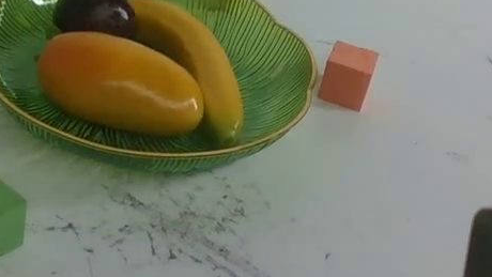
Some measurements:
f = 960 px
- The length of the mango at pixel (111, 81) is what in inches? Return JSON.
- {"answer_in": 4.5}
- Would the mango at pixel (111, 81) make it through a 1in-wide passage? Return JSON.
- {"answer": false}
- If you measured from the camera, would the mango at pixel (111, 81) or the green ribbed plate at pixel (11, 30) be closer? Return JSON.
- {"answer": "mango"}
